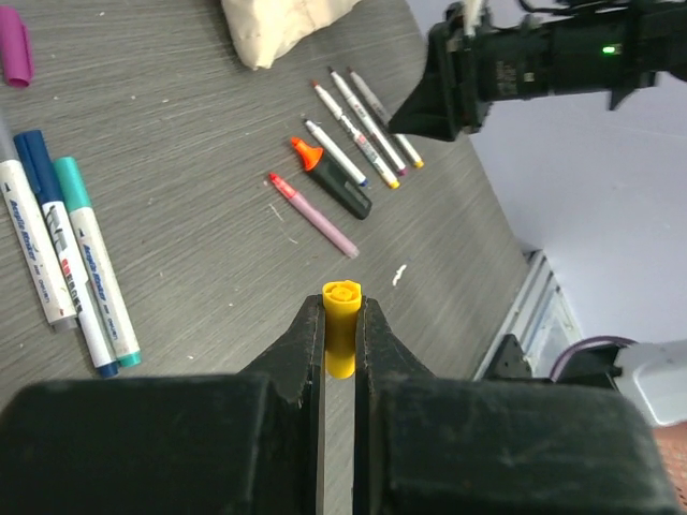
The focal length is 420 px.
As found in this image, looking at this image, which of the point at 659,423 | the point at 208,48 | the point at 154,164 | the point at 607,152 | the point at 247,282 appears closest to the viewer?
the point at 154,164

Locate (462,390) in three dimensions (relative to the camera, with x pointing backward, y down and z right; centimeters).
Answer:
(-3.4, 1.1, 1.0)

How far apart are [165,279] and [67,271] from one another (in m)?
0.06

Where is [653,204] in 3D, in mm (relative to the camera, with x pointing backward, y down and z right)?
(-573, -75, 427)

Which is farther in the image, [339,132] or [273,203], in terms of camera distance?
[339,132]

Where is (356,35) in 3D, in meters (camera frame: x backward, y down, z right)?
(-0.467, -0.249, 0.015)

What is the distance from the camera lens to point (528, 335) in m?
0.59

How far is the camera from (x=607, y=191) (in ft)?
1.96

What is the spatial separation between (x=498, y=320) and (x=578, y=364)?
13.7cm

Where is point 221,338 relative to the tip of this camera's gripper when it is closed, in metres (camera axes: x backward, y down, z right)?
(-0.132, 0.036, -0.080)

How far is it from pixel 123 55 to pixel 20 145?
9.9cm

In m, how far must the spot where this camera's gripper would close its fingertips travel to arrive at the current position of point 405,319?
0.28

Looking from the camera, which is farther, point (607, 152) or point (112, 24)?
point (607, 152)

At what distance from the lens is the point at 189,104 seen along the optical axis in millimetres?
305

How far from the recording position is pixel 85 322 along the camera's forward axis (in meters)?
0.22

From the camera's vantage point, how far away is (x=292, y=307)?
327mm

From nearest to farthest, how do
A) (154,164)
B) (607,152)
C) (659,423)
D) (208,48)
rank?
(154,164) → (208,48) → (659,423) → (607,152)

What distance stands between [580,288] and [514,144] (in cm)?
26.4

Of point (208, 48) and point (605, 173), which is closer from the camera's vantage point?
point (208, 48)

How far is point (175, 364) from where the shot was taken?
25.8 centimetres

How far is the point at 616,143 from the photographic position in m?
0.56

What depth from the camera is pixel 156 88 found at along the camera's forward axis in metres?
0.29

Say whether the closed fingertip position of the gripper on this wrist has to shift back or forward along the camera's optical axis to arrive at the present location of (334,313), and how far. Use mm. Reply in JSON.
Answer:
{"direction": "back", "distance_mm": 25}

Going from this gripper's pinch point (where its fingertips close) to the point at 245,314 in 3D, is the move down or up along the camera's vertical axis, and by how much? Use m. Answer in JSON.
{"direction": "down", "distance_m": 0.023}

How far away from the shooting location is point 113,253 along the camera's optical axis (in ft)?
0.81

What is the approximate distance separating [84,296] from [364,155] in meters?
0.29

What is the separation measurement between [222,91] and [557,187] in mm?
517
